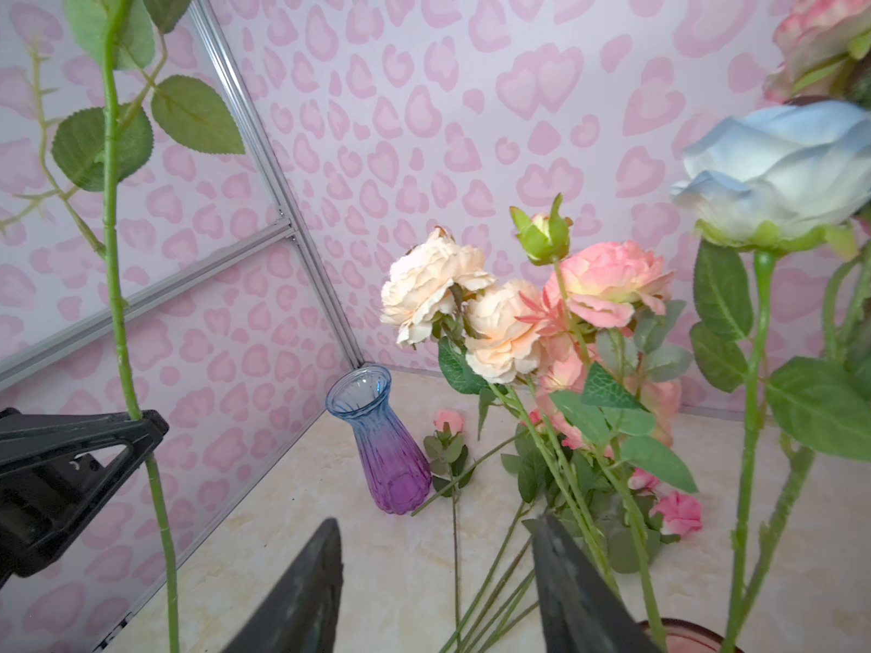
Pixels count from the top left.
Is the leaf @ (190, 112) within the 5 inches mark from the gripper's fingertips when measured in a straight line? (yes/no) No.
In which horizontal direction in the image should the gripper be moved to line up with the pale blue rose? Right.
